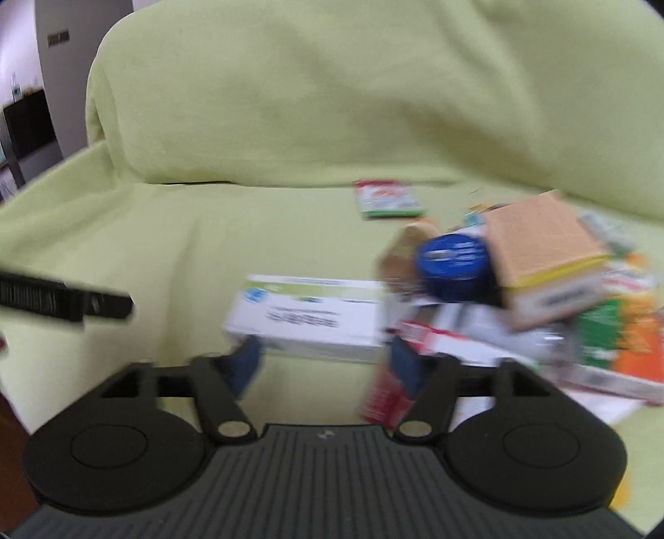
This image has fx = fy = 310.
Q1. From where the camera is, is the surface at (515, 383) the more distant one compared to the surface at (472, 159)? (yes/no)
A1. No

Q2. Find the depth of the surface at (296, 113).
A2. About 474 mm from the camera.

Q3. The surface at (210, 316) or the surface at (333, 23), which one's closer?
A3. The surface at (210, 316) is in front.

Q4. Which one is deeper in the image, the surface at (489, 106) or the surface at (566, 339)?
A4. It's the surface at (489, 106).

